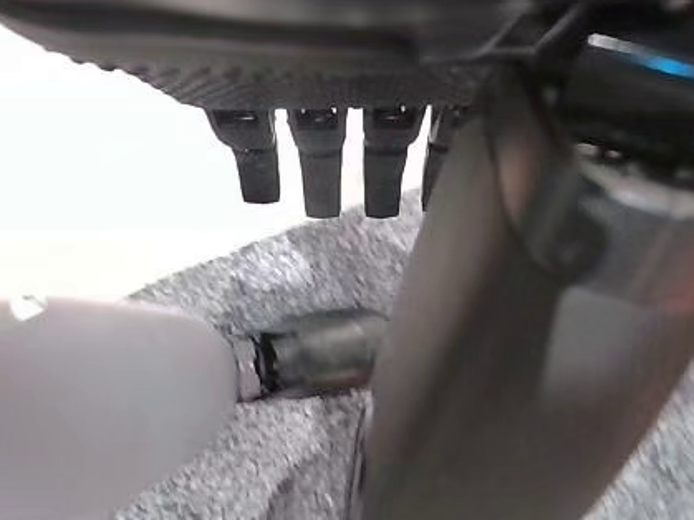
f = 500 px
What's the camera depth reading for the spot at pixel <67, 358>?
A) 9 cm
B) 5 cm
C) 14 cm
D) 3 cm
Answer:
C
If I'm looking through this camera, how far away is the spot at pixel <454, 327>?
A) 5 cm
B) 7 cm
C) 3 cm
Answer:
B
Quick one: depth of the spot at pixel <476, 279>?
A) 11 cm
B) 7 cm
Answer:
B
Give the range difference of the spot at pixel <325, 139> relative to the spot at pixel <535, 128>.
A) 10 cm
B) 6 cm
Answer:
A
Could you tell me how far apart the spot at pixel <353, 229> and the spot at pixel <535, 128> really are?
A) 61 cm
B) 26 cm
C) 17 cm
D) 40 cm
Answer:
D
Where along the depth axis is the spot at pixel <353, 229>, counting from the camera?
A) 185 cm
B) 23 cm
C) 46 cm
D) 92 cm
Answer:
C
